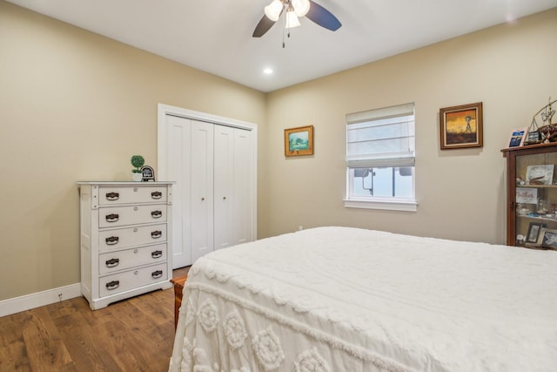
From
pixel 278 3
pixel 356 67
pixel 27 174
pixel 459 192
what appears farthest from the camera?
pixel 356 67

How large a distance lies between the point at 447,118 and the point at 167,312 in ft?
10.9

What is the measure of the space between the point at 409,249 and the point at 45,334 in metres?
2.61

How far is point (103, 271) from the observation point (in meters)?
2.38

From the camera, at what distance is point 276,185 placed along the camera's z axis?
4348 mm

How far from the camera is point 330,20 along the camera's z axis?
6.87 feet

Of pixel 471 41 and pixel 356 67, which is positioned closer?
pixel 471 41

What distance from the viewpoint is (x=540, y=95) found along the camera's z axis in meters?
2.38

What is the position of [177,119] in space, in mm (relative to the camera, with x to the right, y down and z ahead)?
(-1281, -836, 3365)

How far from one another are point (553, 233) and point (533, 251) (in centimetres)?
79

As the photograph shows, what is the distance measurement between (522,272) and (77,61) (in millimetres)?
3725

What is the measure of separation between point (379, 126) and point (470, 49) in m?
1.14

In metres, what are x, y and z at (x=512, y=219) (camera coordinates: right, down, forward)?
(1.95, 0.28, 2.22)

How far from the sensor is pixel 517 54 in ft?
8.12

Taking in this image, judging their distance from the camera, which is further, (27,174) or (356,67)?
(356,67)

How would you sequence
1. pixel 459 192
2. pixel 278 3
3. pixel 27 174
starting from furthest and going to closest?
pixel 459 192 → pixel 27 174 → pixel 278 3

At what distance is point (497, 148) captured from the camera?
256cm

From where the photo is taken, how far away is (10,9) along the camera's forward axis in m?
2.25

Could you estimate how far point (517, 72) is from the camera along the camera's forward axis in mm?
2475

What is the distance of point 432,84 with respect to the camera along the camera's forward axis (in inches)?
115

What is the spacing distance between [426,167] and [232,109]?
2.70 m

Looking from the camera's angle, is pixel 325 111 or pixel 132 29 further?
pixel 325 111

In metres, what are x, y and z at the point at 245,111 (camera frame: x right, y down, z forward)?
(-0.51, -1.15, 4.14)
